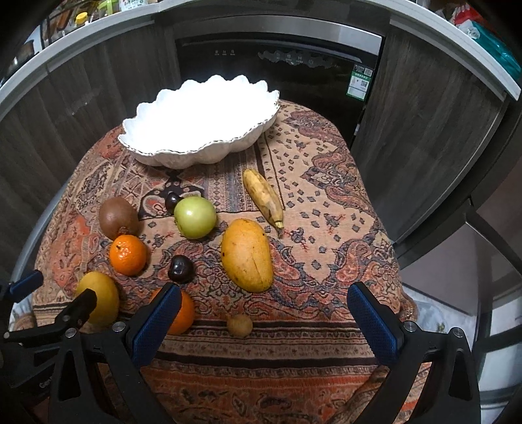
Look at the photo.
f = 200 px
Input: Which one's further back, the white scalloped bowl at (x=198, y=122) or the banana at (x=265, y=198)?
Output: The white scalloped bowl.
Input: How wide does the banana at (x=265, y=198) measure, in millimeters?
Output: About 26mm.
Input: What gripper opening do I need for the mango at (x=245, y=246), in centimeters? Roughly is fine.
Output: About 5cm.
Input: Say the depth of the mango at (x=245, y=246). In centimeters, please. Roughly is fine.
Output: About 19cm.
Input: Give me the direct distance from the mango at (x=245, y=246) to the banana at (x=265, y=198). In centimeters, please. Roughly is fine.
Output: About 7cm.
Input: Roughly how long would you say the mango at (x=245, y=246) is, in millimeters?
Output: About 74mm.
